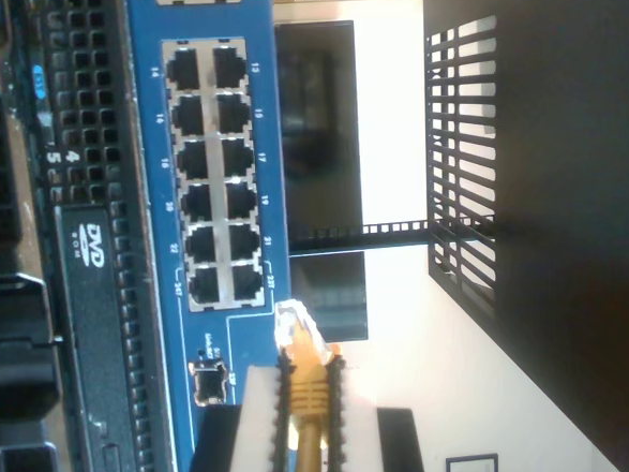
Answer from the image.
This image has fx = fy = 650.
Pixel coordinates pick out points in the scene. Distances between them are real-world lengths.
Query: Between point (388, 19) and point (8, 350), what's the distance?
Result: Roughly 2.91m.
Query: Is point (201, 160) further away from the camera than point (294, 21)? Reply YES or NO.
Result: NO.
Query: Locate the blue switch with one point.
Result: (153, 253)
